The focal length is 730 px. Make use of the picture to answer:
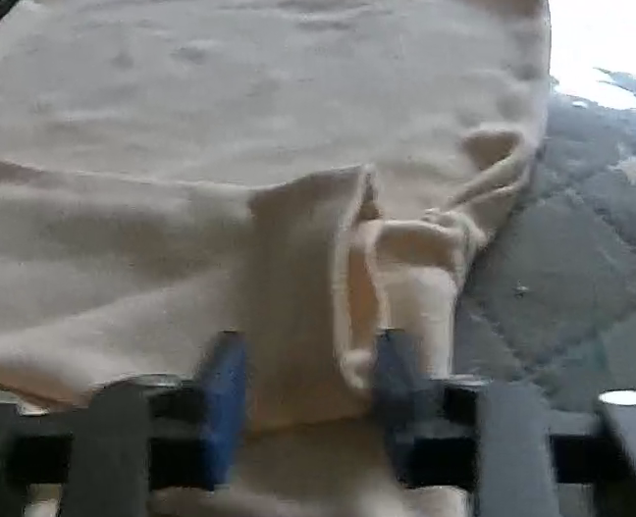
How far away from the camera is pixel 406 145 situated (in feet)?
0.829

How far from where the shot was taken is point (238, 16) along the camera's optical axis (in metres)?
0.342

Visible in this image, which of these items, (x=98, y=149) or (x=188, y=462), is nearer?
(x=188, y=462)

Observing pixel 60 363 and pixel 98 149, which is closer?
pixel 60 363

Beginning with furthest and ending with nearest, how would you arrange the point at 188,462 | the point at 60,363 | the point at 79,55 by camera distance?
1. the point at 79,55
2. the point at 60,363
3. the point at 188,462

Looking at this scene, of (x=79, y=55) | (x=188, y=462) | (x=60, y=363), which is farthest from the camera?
(x=79, y=55)

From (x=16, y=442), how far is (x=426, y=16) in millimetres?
286

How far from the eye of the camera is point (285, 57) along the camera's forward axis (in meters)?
0.309

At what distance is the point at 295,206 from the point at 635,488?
0.139 m

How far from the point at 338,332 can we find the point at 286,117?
141mm

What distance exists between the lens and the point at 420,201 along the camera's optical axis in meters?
0.230

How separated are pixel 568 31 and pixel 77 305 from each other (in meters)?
0.244

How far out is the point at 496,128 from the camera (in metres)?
0.249

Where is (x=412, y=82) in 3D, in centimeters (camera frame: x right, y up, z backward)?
(3.8, 6.9, -28.1)

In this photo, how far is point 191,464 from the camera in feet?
0.292

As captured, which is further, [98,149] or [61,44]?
[61,44]

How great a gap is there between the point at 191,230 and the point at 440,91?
0.118 meters

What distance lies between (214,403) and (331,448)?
58 millimetres

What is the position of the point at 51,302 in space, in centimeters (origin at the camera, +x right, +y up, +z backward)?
(-7.7, -1.4, -20.2)

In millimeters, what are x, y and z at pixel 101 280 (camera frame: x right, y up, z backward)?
(-63, -7, -207)

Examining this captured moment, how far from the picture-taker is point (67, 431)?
8.4 cm

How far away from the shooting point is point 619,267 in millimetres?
211

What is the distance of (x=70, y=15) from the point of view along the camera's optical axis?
0.361 meters
